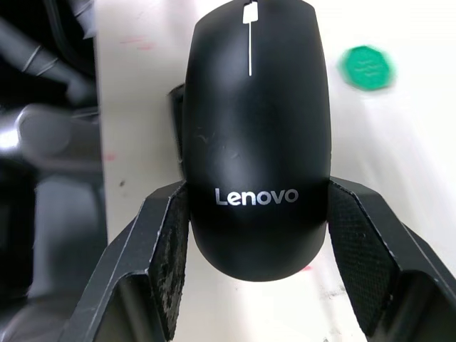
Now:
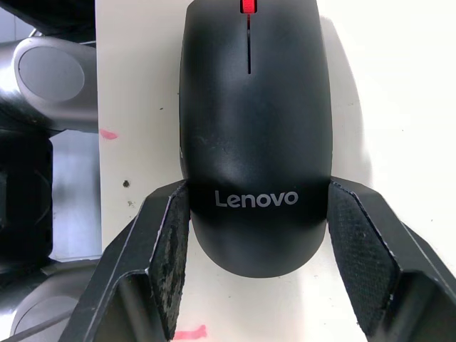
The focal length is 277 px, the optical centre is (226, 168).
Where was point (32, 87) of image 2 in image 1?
[29, 145]
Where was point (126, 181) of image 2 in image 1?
[124, 184]
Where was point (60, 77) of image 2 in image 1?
[51, 137]
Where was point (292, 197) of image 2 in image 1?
moved
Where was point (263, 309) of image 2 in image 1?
hidden
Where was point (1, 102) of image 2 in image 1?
[2, 157]
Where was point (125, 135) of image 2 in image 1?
[123, 157]
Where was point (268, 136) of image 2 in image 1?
moved
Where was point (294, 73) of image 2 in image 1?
moved
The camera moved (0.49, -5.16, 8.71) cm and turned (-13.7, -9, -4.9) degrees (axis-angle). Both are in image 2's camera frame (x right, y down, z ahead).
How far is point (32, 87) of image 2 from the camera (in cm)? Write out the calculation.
Match in image 1: (29, 145)
Lens distortion: small
Without the rotation = (29, 145) rotated by (13.7, 9, 4.9) degrees = (85, 66)
Shift in x = 85 - 32 = 53 px
Pixels from centre = 85 - 226 = -141 px
Depth = (focal length * move right - pixels from centre * move ahead) / shift = (277 * 0.49 - (-141) * 8.71) / 53 = (135.73 - (-1228.11)) / 53 = 1363.84 / 53 = 25.7 cm
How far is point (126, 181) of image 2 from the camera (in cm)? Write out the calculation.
Match in image 1: (124, 184)
Lens distortion: small
Without the rotation = (124, 184) rotated by (13.7, 9, 4.9) degrees = (172, 111)
Shift in y = 111 - 181 = -70 px
Pixels from centre = 111 - 168 = -57 px
Depth = (focal length * move down - pixels from centre * move ahead) / shift = (277 * (-5.16) - (-57) * 8.71) / (-70) = (-1429.32 - (-496.47)) / (-70) = -932.85 / (-70) = 13.3 cm
